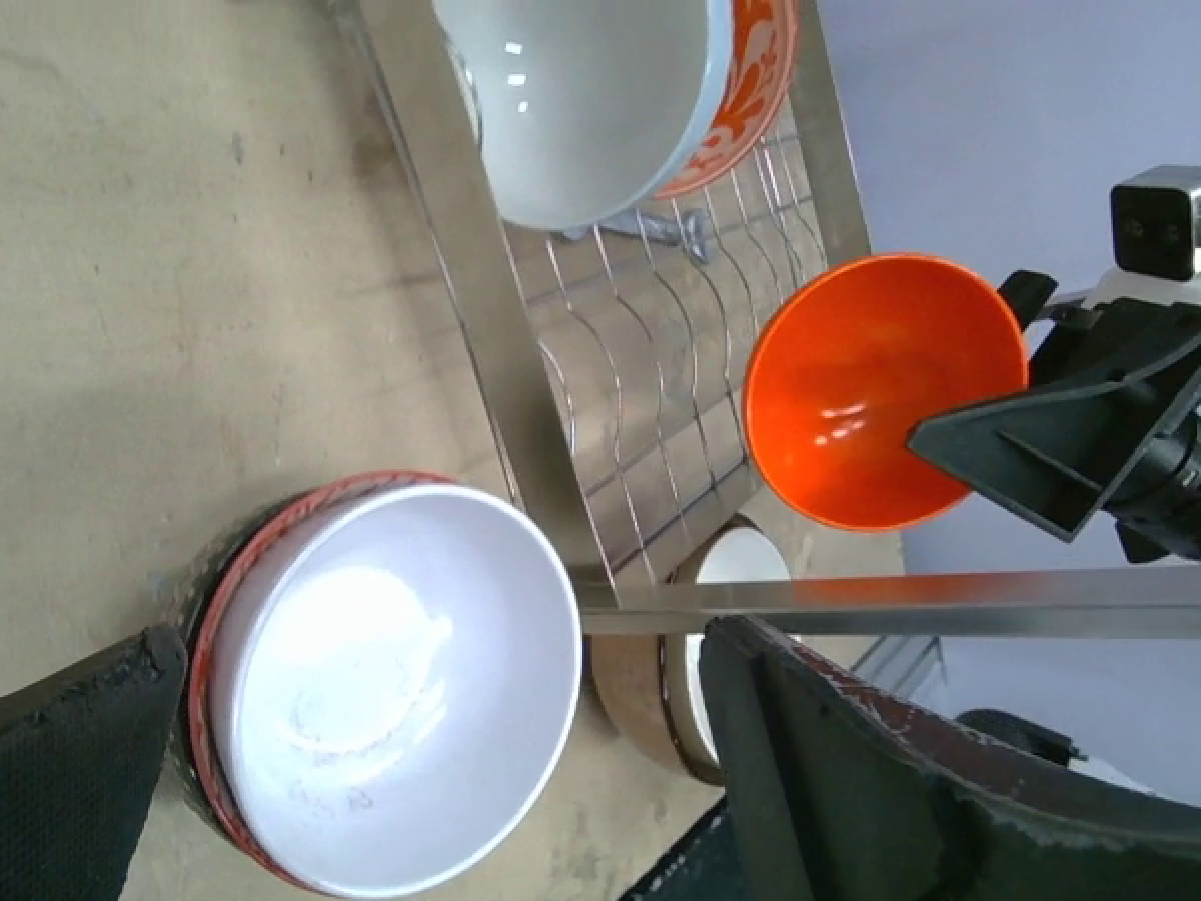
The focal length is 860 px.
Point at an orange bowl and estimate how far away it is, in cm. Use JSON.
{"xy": [891, 345], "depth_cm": 35.0}
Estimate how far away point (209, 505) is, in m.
0.288
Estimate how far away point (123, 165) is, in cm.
27.5
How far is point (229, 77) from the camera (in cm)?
30.5
